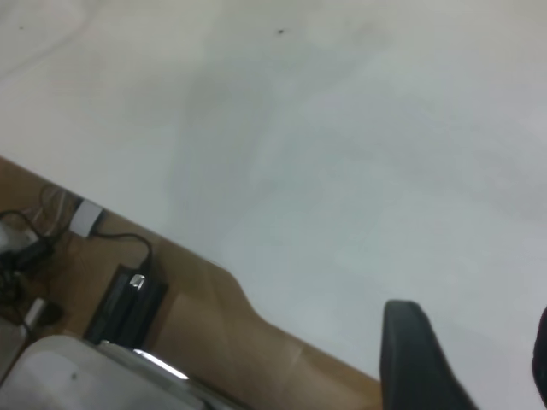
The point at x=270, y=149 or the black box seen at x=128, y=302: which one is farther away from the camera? The black box seen at x=128, y=302
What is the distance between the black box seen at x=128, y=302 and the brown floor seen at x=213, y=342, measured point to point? 24.5 cm
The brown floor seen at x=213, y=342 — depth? 136.0 cm
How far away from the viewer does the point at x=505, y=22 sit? 51.2 cm
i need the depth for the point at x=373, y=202 47.7 cm
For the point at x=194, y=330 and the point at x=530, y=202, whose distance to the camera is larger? The point at x=194, y=330
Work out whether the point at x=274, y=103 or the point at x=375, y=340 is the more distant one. The point at x=274, y=103
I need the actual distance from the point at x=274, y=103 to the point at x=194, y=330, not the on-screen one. 97.7 cm
